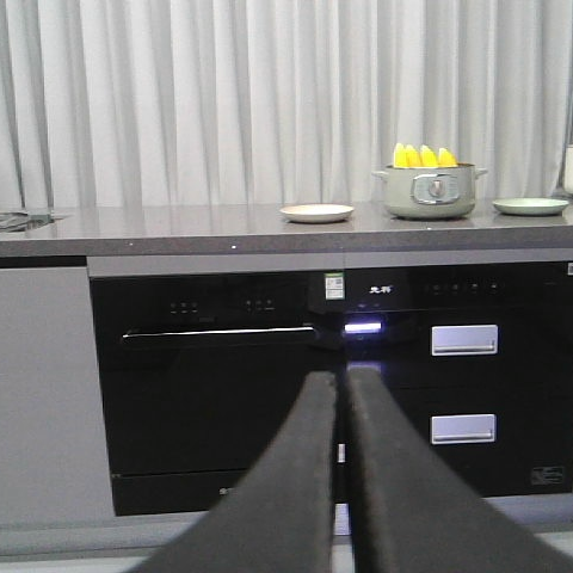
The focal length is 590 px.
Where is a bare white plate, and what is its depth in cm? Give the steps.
Location: (316, 211)
Edge pixels: (282, 213), (351, 213)
Size in the image = 351 − 282 = 69 px
True size ≈ 17.6 cm
Depth = focal length × true size ÷ size in the image = 590 × 17.6 ÷ 69 = 150.5 cm
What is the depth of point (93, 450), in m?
1.44
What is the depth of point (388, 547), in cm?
6.4
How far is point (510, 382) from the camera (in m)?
1.48
